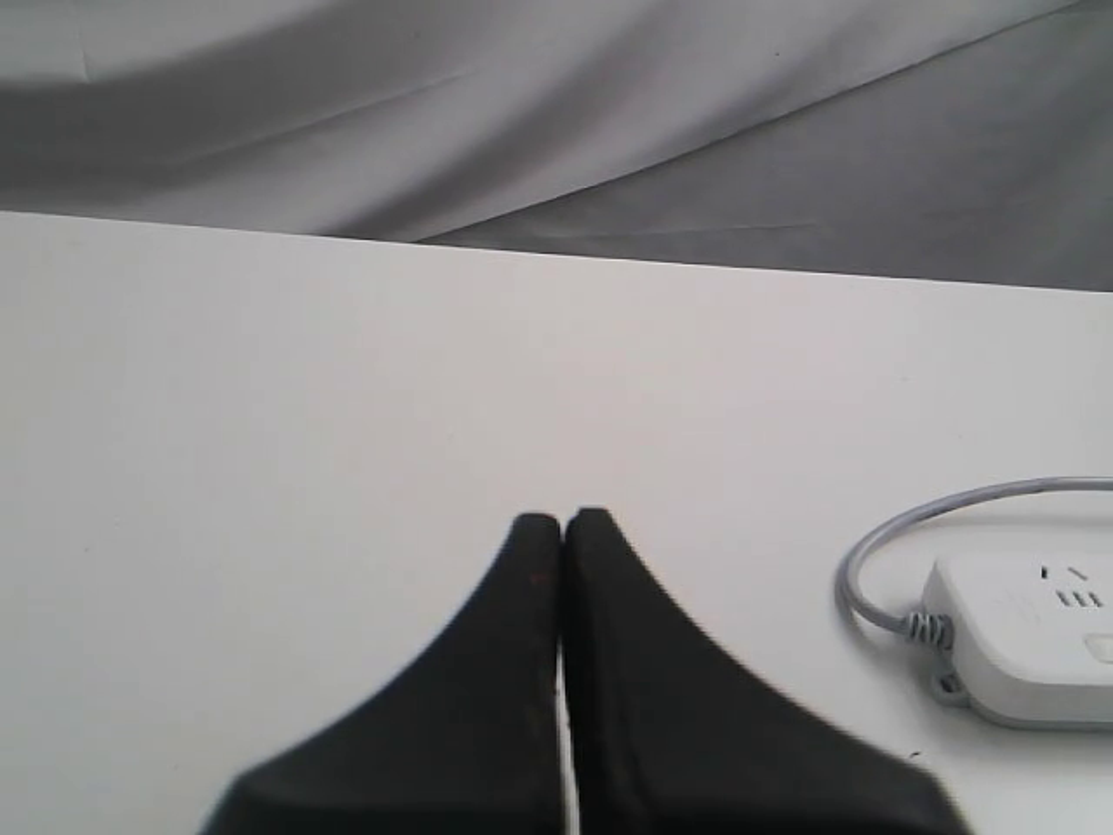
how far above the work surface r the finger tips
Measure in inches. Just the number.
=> 7.0
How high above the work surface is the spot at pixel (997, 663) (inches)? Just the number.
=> 1.1
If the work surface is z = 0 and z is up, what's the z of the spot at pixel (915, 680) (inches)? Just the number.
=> 0.0
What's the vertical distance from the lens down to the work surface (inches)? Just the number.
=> 10.6
